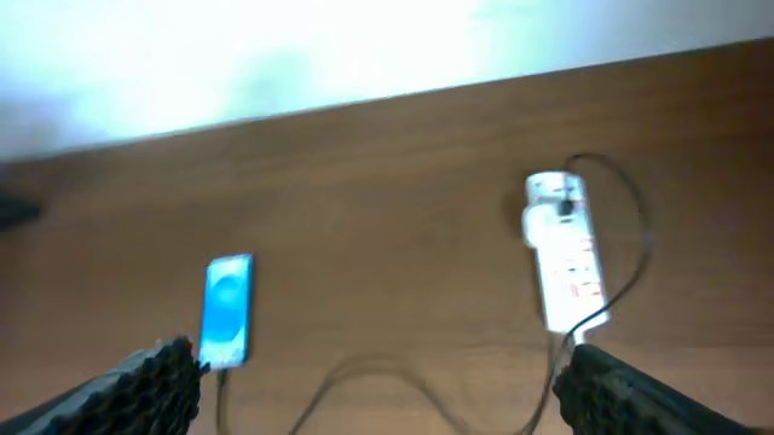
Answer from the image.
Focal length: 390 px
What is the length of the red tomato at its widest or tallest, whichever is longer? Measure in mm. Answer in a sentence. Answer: I don't see any red tomato in this image.
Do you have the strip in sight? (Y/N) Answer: Y.
